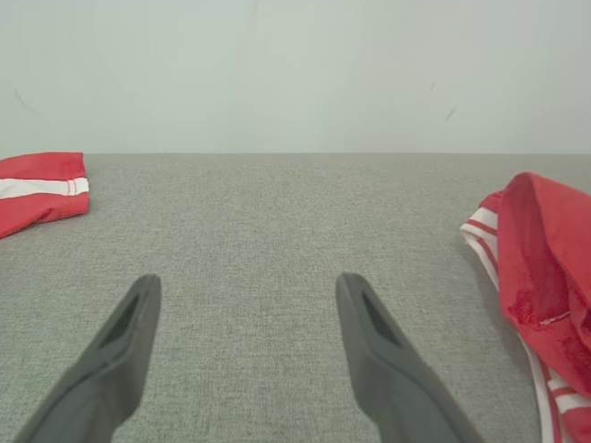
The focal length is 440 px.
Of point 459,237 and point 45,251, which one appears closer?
point 45,251

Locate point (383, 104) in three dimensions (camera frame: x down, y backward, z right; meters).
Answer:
(-0.155, -0.618, 0.117)

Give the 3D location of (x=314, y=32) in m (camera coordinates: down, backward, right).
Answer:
(-0.234, -0.572, 0.022)

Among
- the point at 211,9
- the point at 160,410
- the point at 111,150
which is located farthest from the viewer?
the point at 111,150

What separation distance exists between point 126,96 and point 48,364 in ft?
1.517

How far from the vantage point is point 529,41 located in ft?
1.970

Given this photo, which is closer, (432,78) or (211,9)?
(211,9)

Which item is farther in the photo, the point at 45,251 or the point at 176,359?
the point at 45,251

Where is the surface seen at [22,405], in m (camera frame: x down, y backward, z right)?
(0.085, -0.178, -0.126)

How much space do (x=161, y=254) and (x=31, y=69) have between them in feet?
1.451

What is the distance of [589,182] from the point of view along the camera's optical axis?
40.9 cm

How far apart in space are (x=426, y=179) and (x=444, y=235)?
0.342 ft

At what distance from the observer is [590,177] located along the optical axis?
1.385ft

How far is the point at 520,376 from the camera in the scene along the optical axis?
210mm

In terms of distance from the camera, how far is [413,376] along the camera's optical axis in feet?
0.251

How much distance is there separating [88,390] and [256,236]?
230mm

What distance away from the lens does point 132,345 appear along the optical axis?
0.078 meters

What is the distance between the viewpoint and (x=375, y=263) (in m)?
0.275

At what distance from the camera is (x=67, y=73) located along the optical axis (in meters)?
0.561

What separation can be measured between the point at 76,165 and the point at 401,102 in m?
0.426

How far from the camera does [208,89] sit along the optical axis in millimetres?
588

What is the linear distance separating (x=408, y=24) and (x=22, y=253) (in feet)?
1.688

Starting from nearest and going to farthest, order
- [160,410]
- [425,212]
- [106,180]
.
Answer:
1. [160,410]
2. [425,212]
3. [106,180]
